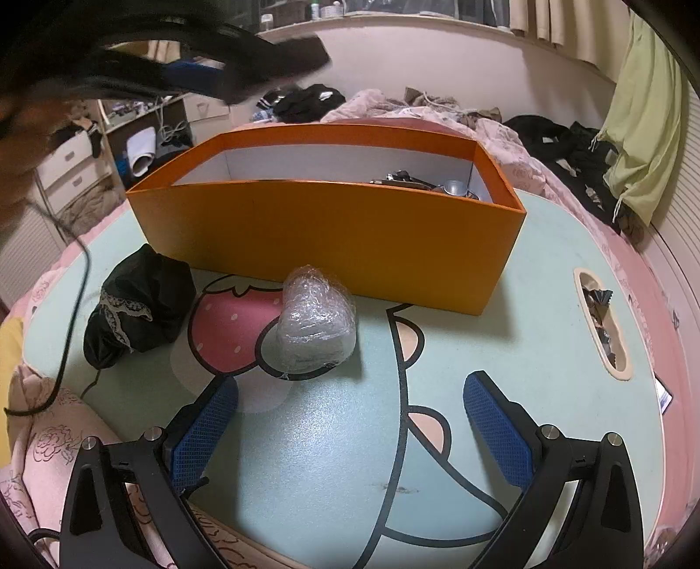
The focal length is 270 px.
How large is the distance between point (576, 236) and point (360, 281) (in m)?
0.245

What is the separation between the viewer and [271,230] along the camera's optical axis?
13.0 centimetres

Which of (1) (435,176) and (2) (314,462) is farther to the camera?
(1) (435,176)

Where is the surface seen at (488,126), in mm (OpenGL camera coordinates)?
(509, 620, -759)

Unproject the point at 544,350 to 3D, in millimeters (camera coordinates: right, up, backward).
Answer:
(113, -32, -126)

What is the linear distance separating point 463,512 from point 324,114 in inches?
51.34

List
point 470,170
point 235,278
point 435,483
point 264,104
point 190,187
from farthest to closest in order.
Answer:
point 264,104 > point 470,170 > point 235,278 > point 190,187 > point 435,483

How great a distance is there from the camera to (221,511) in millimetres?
77

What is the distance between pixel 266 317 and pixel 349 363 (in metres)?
0.054

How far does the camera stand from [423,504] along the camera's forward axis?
0.267ft

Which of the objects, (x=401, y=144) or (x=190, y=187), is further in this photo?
(x=401, y=144)

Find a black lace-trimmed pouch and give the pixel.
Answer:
(136, 307)

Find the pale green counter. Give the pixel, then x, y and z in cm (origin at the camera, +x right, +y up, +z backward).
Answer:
[503, 350], at (8.3, -3.0, -12.8)

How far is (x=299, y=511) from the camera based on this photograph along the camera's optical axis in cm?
8.0

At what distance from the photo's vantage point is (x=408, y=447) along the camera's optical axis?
0.324 ft

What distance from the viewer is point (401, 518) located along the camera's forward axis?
0.078m

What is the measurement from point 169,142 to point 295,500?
184.2 cm

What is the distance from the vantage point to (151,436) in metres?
0.060

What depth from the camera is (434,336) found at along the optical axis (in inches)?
5.35
